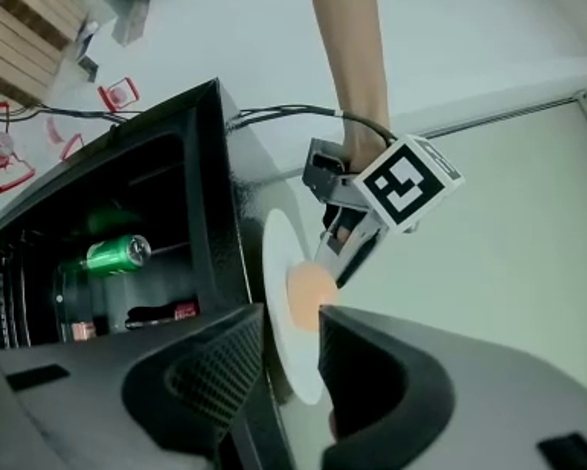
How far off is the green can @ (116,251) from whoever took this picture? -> About 33.4 centimetres from the camera.
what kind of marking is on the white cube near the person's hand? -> a black and white square marker
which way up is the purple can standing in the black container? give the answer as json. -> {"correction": "the can is green, not purple", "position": "lying on its side"}
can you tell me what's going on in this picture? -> a gripper's black jaws are around a pale disc with a peach-colored centre, next to an open black container with a can inside, while a hand holds another device with a marker cube on it.
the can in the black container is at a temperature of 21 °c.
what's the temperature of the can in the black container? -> the can is at 21 °c.
